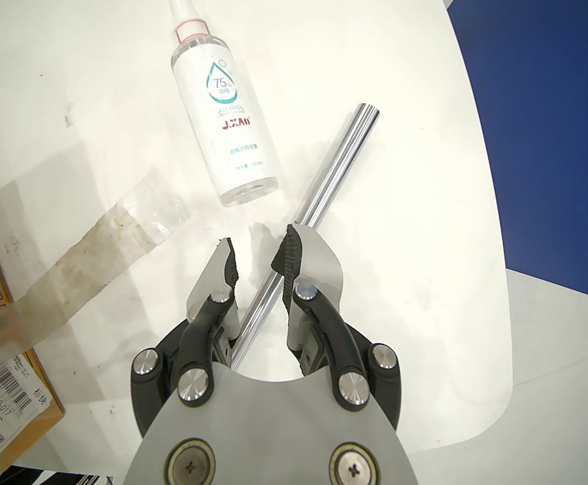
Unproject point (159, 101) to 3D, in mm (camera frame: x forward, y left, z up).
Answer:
(166, 92, 104)

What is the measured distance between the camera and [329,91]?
15.2 centimetres

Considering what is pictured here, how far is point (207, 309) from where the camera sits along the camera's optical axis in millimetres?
84

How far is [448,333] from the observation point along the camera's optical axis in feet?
0.533

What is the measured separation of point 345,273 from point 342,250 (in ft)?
0.057

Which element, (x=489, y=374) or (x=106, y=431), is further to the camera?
(x=106, y=431)

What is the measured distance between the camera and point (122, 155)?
0.571 ft

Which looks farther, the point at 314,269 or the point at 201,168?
the point at 201,168

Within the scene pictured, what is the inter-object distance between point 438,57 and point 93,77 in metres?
0.266

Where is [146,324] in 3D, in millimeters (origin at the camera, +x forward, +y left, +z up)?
(189, 115, -75)

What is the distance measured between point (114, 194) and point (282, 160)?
0.453 ft

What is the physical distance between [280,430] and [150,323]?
0.179 m

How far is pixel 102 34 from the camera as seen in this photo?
0.164 meters

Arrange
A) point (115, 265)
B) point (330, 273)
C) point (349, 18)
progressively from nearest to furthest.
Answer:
point (330, 273), point (349, 18), point (115, 265)

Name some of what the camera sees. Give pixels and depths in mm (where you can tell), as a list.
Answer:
- shiny steel rod (331, 174): 152 mm
- clear spray bottle (224, 114)
- white bench (413, 230): 157 mm

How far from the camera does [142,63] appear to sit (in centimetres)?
16.4

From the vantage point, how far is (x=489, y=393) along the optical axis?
16.4 cm

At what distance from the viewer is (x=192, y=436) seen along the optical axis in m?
0.050
